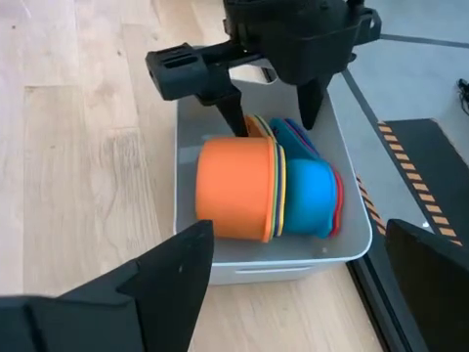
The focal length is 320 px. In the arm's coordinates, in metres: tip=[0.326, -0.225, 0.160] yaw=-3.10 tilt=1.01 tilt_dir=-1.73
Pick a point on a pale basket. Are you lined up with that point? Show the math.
Pale basket: pixel (246, 264)
Going straight down, the gripper lands at: (214, 324)
Offset right in the image ~ 0.006 m
Offset up in the image ~ 0.023 m
Image right, in the arm's axes = (cos(yaw), sin(yaw)) = (cos(-3.10), sin(-3.10)) = (-0.999, -0.042)
Image up, in the arm's axes = (-sin(yaw), cos(yaw)) = (0.042, -0.999)
Move = offset right * image right + offset up * image up = 0.006 * (-0.999, -0.042) + 0.023 * (0.042, -0.999) = (-0.005, -0.023) m
Target = tip + move = (0.326, -0.225) + (-0.005, -0.023) = (0.321, -0.248) m
Distance to move = sqrt((-0.005)**2 + (-0.023)**2) = 0.024 m
Lined up (within 0.02 m)? 0.024 >= 0.02, so no
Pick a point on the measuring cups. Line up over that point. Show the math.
Measuring cups: pixel (246, 186)
Going straight down, the gripper lands at: (214, 324)
Offset right in the image ~ 0.002 m
Offset up in the image ~ 0.079 m
Image right, in the arm's axes = (cos(yaw), sin(yaw)) = (cos(-3.10), sin(-3.10)) = (-0.999, -0.042)
Image up, in the arm's axes = (-sin(yaw), cos(yaw)) = (0.042, -0.999)
Move = offset right * image right + offset up * image up = 0.002 * (-0.999, -0.042) + 0.079 * (0.042, -0.999) = (0.001, -0.079) m
Target = tip + move = (0.326, -0.225) + (0.001, -0.079) = (0.327, -0.304) m
Distance to move = sqrt(0.001**2 + (-0.079)**2) = 0.079 m
Lined up before the move (within 0.02 m)? 0.079 >= 0.02, so no
